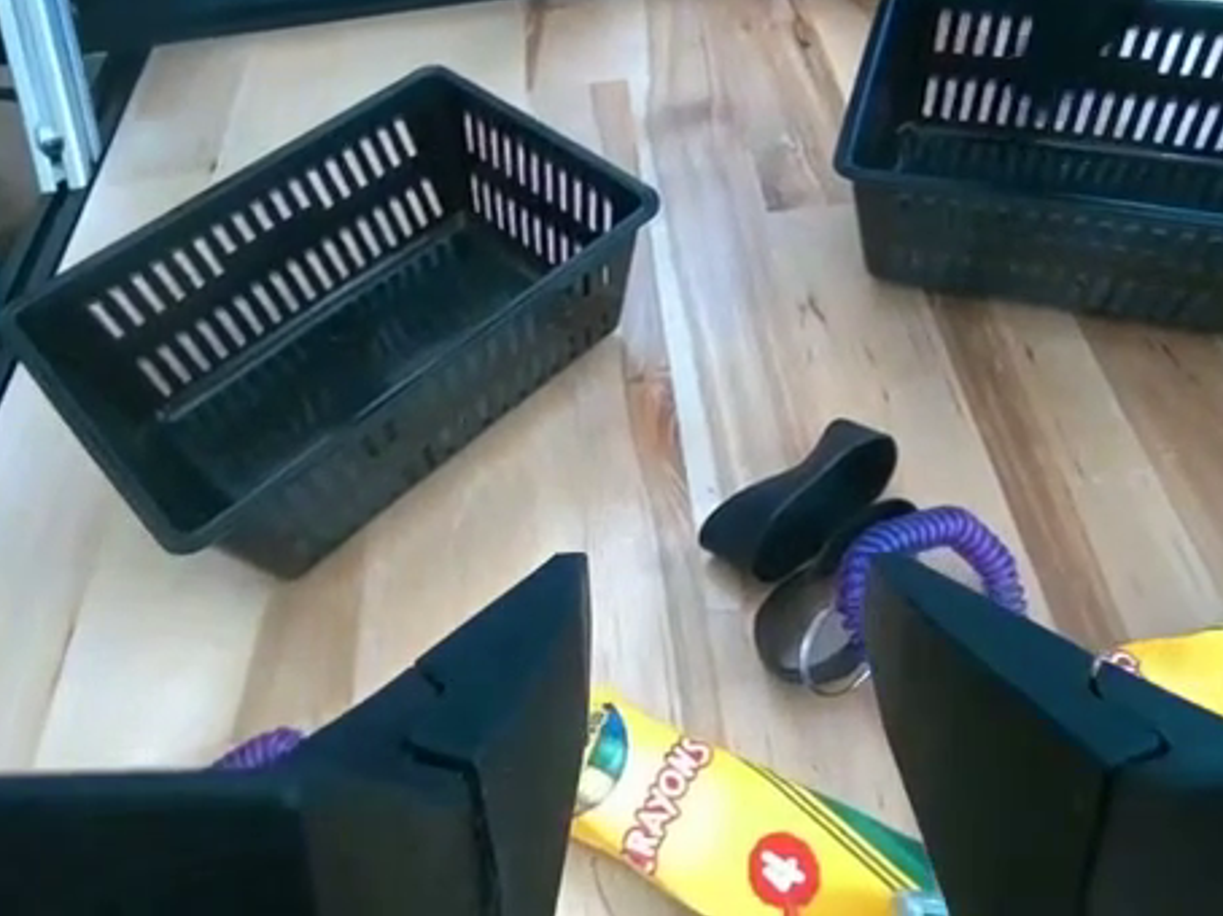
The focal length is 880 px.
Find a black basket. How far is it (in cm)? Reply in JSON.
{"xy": [300, 338], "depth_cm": 29.8}
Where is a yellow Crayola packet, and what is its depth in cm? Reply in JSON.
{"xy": [742, 841], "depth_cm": 18.3}
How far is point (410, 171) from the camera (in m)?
0.304
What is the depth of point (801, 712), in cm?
21.5
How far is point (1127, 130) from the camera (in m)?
0.317
